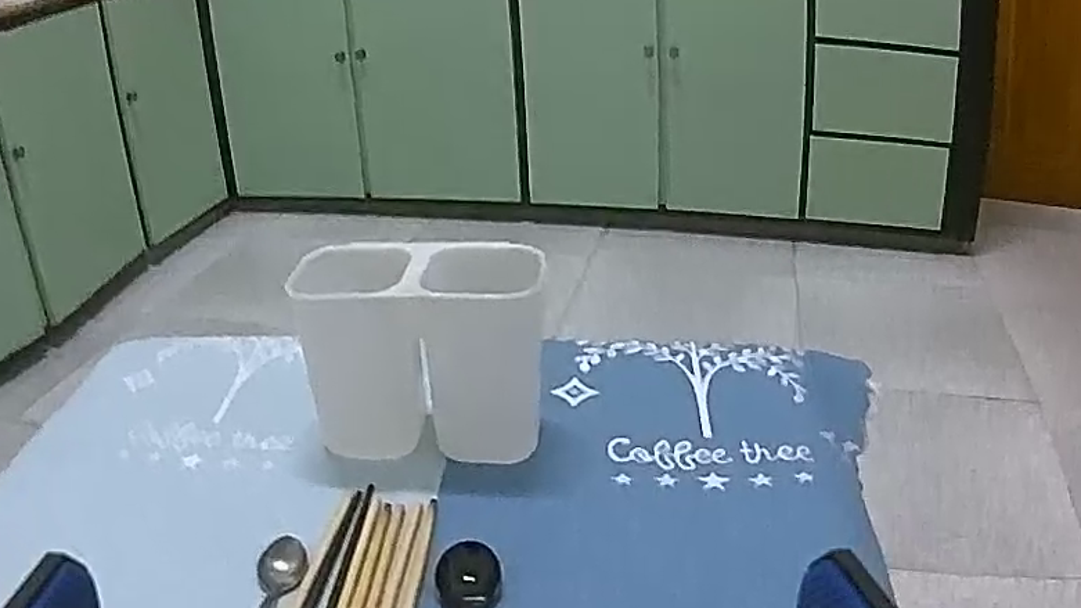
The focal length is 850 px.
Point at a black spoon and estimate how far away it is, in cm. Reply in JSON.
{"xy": [465, 580], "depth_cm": 43.2}
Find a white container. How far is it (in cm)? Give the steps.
Pixel: (482, 380)
Endpoints: (480, 243), (480, 463)
Span in pixels = 463 - 243 = 220 px
Actual span ~ 13.9 cm
Depth = focal length * actual span / span in pixels = 850 * 13.9 / 220 = 53.7 cm
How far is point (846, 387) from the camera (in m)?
0.613
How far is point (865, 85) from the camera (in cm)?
180.5
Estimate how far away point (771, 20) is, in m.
1.818
